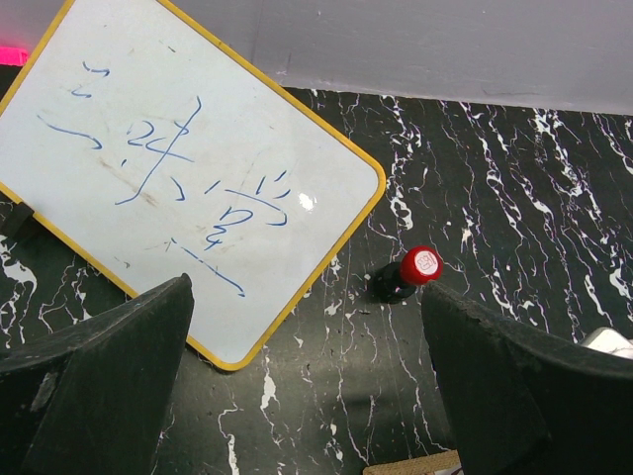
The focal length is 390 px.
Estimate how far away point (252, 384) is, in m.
0.345
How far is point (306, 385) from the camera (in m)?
0.357
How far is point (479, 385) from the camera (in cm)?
9.5
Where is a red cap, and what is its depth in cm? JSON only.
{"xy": [425, 263], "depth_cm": 35.1}
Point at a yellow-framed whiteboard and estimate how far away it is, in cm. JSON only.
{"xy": [179, 168], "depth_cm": 31.2}
